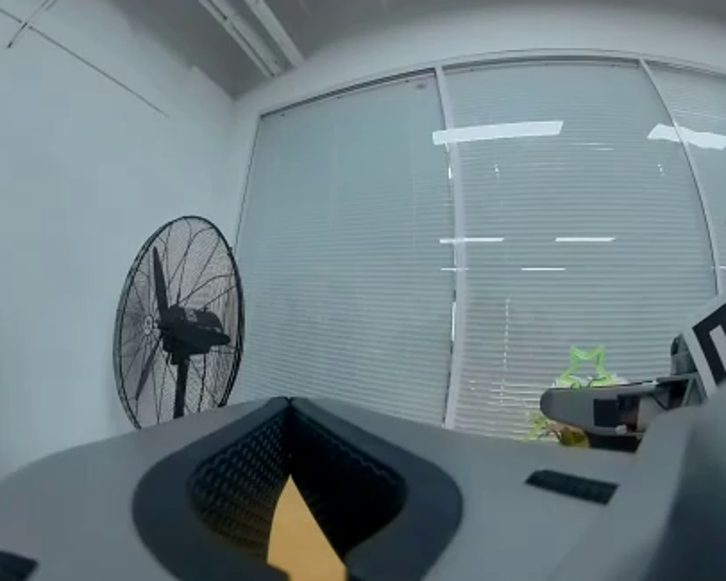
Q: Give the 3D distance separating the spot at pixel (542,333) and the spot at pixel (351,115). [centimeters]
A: About 135.3 centimeters, straight-line.
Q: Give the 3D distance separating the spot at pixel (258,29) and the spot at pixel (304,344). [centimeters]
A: About 194.2 centimeters, straight-line.
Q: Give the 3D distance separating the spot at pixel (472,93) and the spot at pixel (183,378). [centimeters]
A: About 177.6 centimeters, straight-line.
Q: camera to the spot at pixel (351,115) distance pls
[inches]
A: Close to 51.4 inches.
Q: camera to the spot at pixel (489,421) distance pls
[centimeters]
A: Maybe 94.5 centimeters.
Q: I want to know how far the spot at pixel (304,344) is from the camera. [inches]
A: Close to 46.5 inches.
